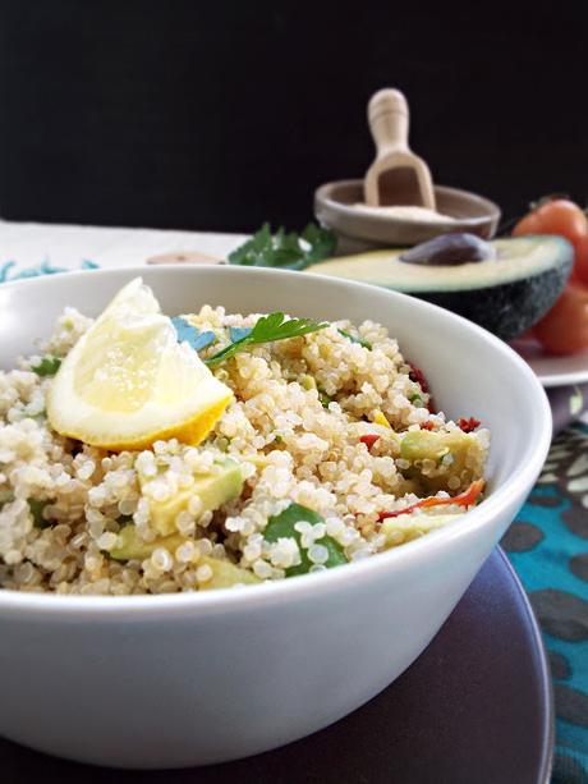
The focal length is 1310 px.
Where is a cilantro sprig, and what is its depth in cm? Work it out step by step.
Pixel: (269, 334)
Edge pixels: (205, 360), (327, 321)
Span in the image = √((327 − 205)² + (360 − 321)²) = 128 px
Real span ≈ 3.7 cm
Depth = focal length × real span / span in the image = 1310 × 3.7 / 128 = 37.9 cm
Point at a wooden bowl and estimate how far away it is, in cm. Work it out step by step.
Pixel: (395, 228)
Edge pixels: (315, 214), (499, 219)
Span in the image = √((499 − 315)² + (219 − 214)²) = 184 px
Real span ≈ 9.3 cm
Depth = focal length × real span / span in the image = 1310 × 9.3 / 184 = 66.2 cm
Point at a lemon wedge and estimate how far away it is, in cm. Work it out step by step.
Pixel: (134, 380)
Edge pixels: (56, 375), (230, 390)
Span in the image = √((230 − 56)² + (390 − 375)²) = 175 px
Real span ≈ 4.6 cm
Depth = focal length × real span / span in the image = 1310 × 4.6 / 175 = 34.4 cm
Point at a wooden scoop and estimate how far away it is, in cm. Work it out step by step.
Pixel: (395, 157)
Edge pixels: (382, 90), (403, 203)
Span in the image = √((403 − 382)² + (203 − 90)²) = 115 px
Real span ≈ 6.5 cm
Depth = focal length × real span / span in the image = 1310 × 6.5 / 115 = 74.0 cm
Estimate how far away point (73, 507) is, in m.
0.324
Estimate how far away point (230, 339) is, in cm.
37.4
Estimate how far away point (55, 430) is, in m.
0.343
